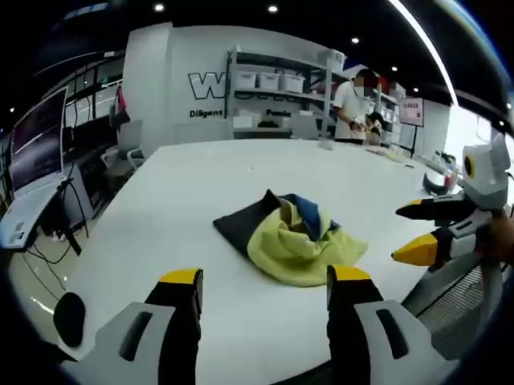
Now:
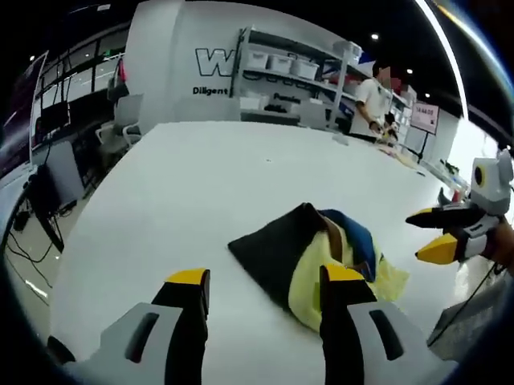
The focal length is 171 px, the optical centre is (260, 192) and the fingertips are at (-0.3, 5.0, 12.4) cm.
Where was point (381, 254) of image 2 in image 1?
[334, 224]
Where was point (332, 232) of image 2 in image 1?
[283, 206]
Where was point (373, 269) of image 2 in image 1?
[317, 231]
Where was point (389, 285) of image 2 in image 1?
[344, 250]
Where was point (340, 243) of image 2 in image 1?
[289, 213]
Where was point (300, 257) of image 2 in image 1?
[261, 225]
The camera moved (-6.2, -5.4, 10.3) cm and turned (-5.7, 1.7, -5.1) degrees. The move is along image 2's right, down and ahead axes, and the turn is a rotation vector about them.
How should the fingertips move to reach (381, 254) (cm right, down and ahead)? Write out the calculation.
Match in image 1: (334, 224)
Lens distortion: too large to triangulate
Depth ≈ 21.8 cm
Right of the camera ≈ 20.3 cm
Down from the camera ≈ 10.4 cm
From the fingertips = (right, down, depth) - fingertips = (20.3, 10.4, 21.8) - (-0.3, 5.0, 12.4) = (20.6, 5.4, 9.4) cm
Would the fingertips close on that exact spot? no
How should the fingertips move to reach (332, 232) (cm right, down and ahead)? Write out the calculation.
Match in image 1: (283, 206)
Lens distortion: too large to triangulate
Depth ≈ 20.5 cm
Right of the camera ≈ 9.3 cm
Down from the camera ≈ 5.2 cm
From the fingertips = (right, down, depth) - fingertips = (9.3, 5.2, 20.5) - (-0.3, 5.0, 12.4) = (9.6, 0.2, 8.1) cm
Would the fingertips close on that exact spot? no
